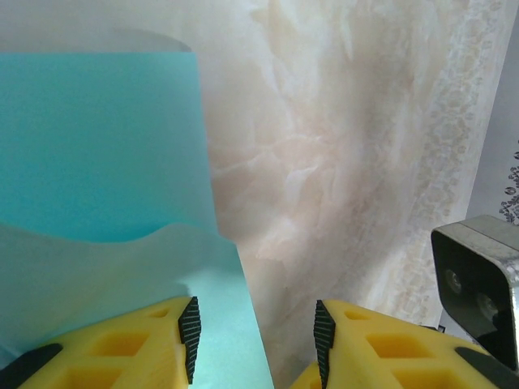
| the paper at pixel (97, 146) depth estimate | 6.8 cm. |
| the paper at pixel (97, 146) sideways correction | Left: 3.4 cm. |
| tool-frame up/down offset to the paper at pixel (97, 146) | Up: 5.2 cm. |
